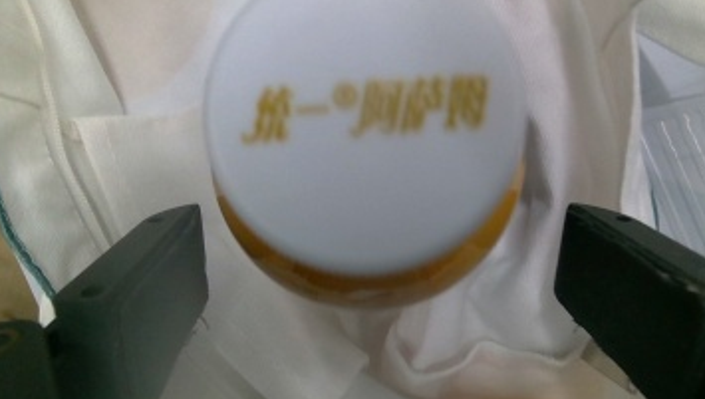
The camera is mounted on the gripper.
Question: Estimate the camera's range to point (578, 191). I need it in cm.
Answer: 12.5 centimetres.

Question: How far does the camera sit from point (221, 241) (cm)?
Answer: Around 19.3 centimetres.

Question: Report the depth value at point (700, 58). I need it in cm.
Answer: Maybe 16.1 centimetres.

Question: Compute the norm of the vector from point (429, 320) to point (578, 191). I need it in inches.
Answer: Looks like 2.7 inches.

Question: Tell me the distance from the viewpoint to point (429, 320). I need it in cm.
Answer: 15.8 centimetres.

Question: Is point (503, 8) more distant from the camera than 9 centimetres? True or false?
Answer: True.

